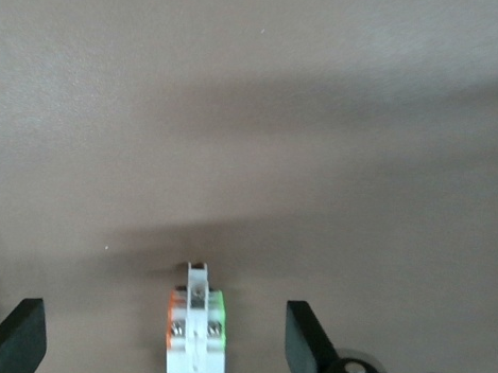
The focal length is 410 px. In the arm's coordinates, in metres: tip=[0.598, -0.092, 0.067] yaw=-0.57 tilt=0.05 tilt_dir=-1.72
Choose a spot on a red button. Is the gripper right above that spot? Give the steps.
Red button: pixel (195, 340)
Where the gripper would land: (171, 257)
Error right in the picture ≈ 0.012 m
Error up in the picture ≈ -0.032 m
Picture right, in the arm's axes = (cos(yaw), sin(yaw)) = (cos(-0.57), sin(-0.57)) = (0.842, -0.540)
Picture up, in the arm's axes = (-sin(yaw), cos(yaw)) = (0.540, 0.842)
Move = error right × picture right + error up × picture up = 0.012 × (0.842, -0.540) + (-0.032) × (0.540, 0.842) = (-0.007, -0.033) m
Goal = tip + move = (0.598, -0.092) + (-0.007, -0.033) = (0.591, -0.125) m
Distance to move = √((-0.007)² + (-0.033)²) = 0.034 m
Lined up (within 0.02 m)? 0.034 ≥ 0.02, so no
